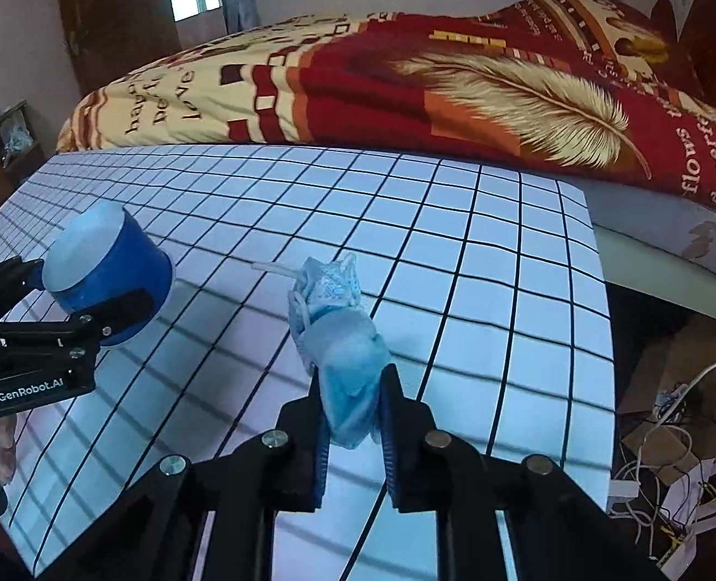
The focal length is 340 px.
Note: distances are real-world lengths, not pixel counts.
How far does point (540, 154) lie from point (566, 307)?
205mm

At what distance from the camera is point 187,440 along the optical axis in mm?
168

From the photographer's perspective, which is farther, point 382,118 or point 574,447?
point 382,118

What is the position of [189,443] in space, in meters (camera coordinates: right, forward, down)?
(-0.100, 0.167, 0.091)

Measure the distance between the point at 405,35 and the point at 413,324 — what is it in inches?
23.62

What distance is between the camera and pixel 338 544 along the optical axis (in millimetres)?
129

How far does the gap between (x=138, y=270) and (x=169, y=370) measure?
81 mm

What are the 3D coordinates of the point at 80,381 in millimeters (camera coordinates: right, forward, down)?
(-111, 97, 37)

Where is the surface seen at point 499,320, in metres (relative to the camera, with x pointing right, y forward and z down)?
(0.093, 0.208, 0.020)

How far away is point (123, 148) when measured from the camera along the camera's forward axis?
19.52 inches

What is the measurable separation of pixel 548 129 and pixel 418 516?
0.383 meters

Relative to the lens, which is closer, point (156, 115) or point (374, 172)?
point (374, 172)

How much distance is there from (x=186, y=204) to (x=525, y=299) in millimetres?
352

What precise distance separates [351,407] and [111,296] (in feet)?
0.453

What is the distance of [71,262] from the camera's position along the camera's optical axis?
137 millimetres

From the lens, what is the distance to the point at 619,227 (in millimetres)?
359

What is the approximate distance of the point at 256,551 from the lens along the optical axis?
0.042 metres

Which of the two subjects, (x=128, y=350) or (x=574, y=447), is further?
(x=128, y=350)

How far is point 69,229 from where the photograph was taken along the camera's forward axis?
0.153 meters

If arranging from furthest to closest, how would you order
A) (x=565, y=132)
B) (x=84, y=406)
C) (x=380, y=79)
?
(x=380, y=79)
(x=565, y=132)
(x=84, y=406)

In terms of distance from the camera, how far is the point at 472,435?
0.161 meters

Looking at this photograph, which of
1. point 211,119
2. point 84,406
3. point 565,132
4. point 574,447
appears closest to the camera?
point 574,447

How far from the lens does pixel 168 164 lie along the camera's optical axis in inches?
16.25
